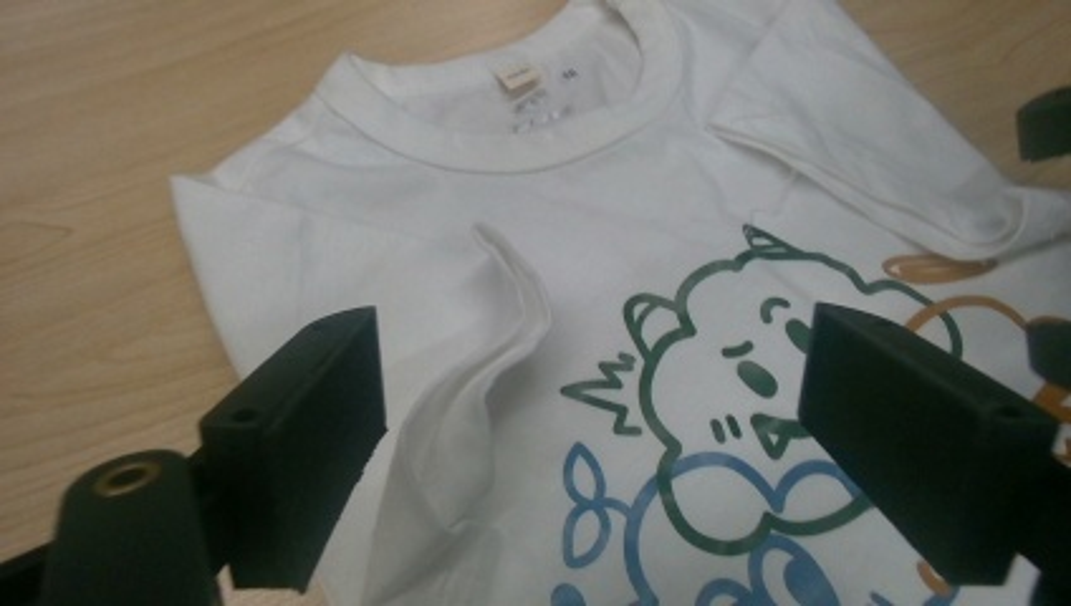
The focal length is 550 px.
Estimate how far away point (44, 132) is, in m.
0.19
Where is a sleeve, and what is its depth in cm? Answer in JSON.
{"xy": [819, 107], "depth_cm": 23.1}
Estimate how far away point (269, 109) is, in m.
0.21
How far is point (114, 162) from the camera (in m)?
0.19
